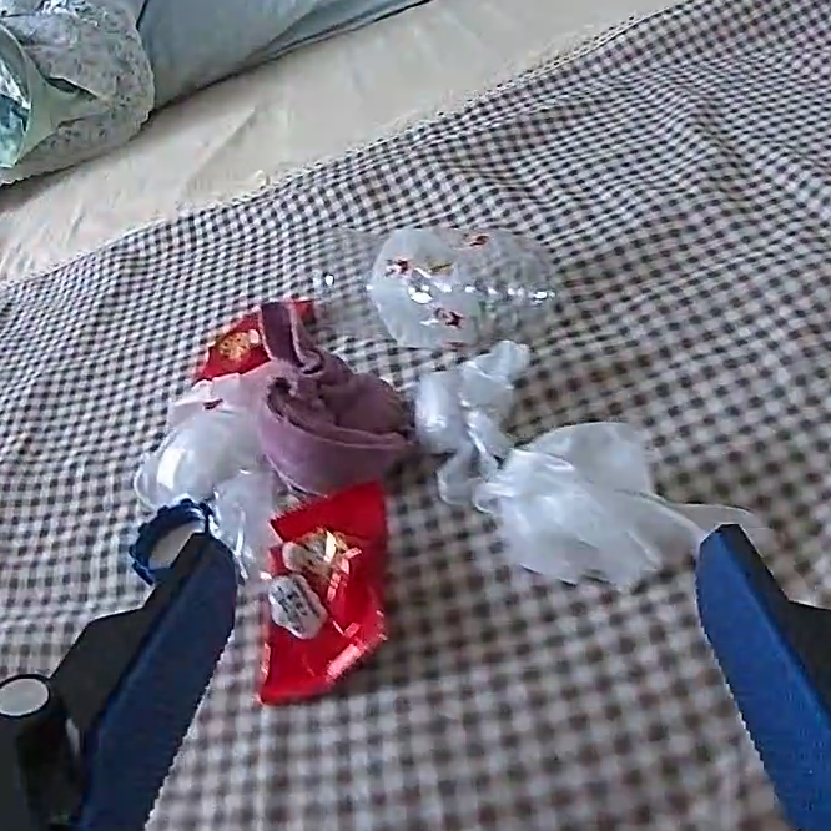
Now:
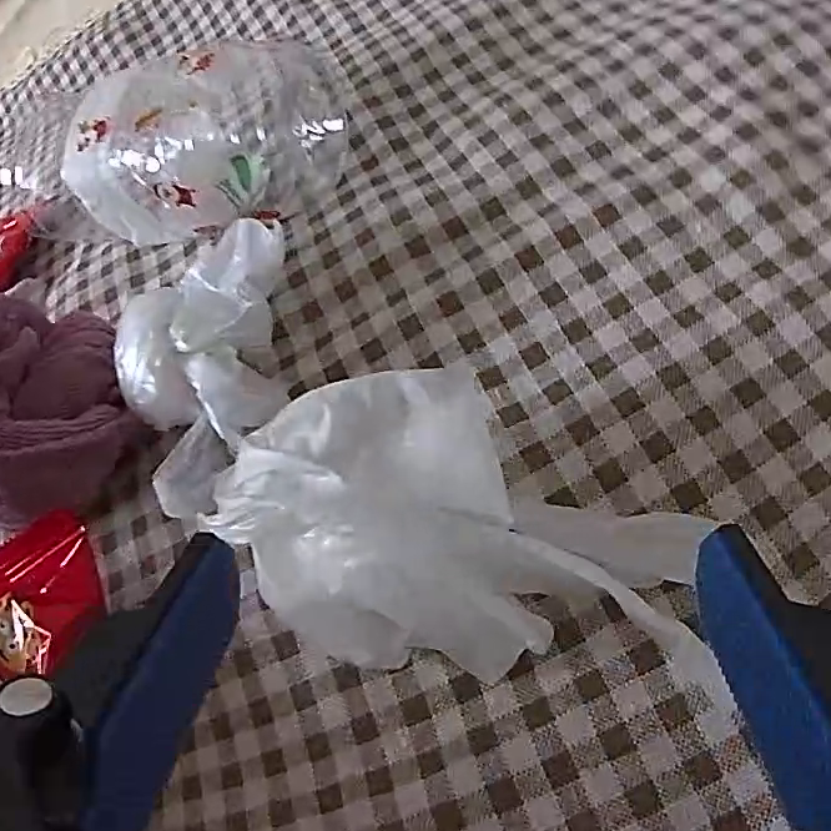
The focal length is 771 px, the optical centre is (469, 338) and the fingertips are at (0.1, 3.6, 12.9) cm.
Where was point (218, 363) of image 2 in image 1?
[488, 416]
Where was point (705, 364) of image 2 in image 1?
[752, 452]
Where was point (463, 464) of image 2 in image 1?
[637, 472]
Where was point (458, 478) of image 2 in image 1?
[635, 478]
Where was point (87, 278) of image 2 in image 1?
[356, 359]
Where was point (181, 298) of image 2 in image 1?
[463, 378]
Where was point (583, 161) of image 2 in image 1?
[698, 341]
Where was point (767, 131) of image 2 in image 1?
[806, 335]
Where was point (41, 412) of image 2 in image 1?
[359, 426]
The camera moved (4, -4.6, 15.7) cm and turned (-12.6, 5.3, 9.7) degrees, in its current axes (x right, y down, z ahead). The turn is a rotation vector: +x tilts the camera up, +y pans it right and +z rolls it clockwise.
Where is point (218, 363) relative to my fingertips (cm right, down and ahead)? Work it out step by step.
In image 1: (488, 416)
Lens distortion: small
With the camera's turn undone = (488, 416) rotated by (12.6, -5.3, -9.7) degrees = (415, 248)
Shift in x = 415 - 218 = 197 px
Pixels from centre = 415 - 469 = -54 px
Depth = (focal length · move right - pixels from centre · move ahead) / shift = (771 · 4 - (-54) · 15.7) / 197 = (3084 - (-847.8)) / 197 = 3931.8 / 197 = 20.0 cm
Right of the camera ≈ -6.7 cm
Down from the camera ≈ 0.7 cm
From the fingertips = (right, down, depth) - fingertips = (-6.7, 0.7, 20.0) - (0.1, 3.6, 12.9) = (-6.8, -2.9, 7.1) cm
Between the fingers? no
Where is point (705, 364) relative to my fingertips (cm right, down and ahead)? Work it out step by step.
In image 1: (752, 452)
Lens distortion: too large to triangulate
Depth ≈ 17.7 cm
Right of the camera ≈ 5.6 cm
Down from the camera ≈ 0.6 cm
From the fingertips = (right, down, depth) - fingertips = (5.6, 0.6, 17.7) - (0.1, 3.6, 12.9) = (5.5, -3.0, 4.8) cm
Between the fingers? no
